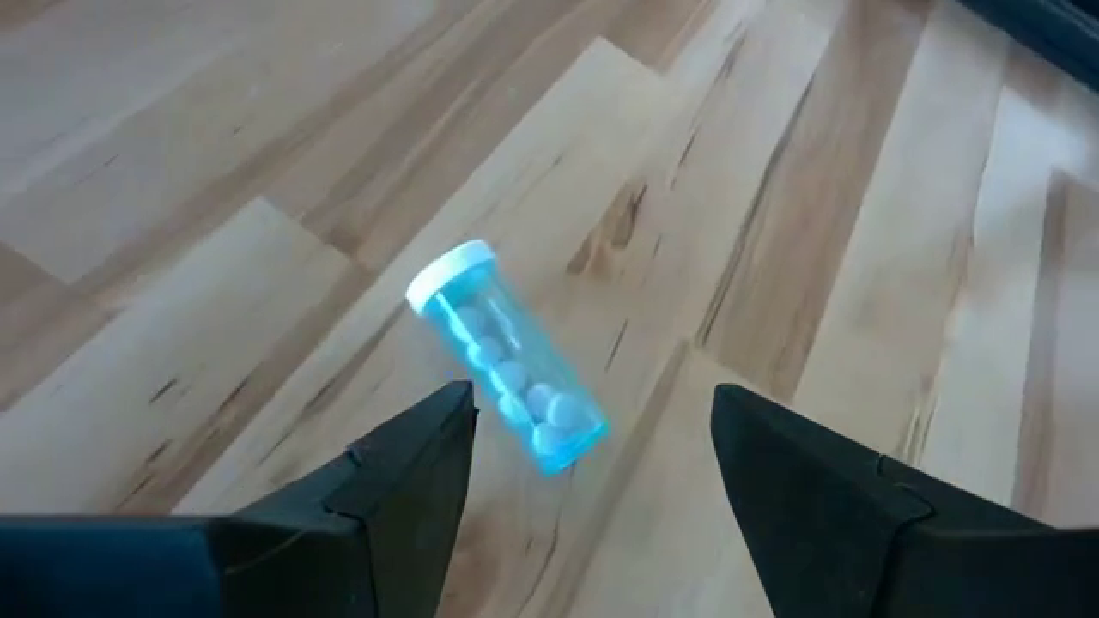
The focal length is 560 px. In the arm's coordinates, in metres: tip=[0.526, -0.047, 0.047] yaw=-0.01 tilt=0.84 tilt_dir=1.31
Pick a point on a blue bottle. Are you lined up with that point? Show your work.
Blue bottle: pixel (507, 378)
Where the gripper would land if lowered vertically: (547, 455)
Error right in the picture ≈ -0.011 m
Error up in the picture ≈ 0.020 m
Picture right, in the arm's axes = (cos(yaw), sin(yaw)) = (cos(-0.01), sin(-0.01)) = (1.000, -0.010)
Picture up, in the arm's axes = (-sin(yaw), cos(yaw)) = (0.010, 1.000)
Move = error right × picture right + error up × picture up = -0.011 × (1.000, -0.010) + 0.020 × (0.010, 1.000) = (-0.011, 0.020) m
Goal = tip + move = (0.526, -0.047) + (-0.011, 0.020) = (0.515, -0.027) m
Length of the move = √((-0.011)² + 0.020²) = 0.023 m
Lined up (within 0.02 m)? 0.023 ≥ 0.02, so no
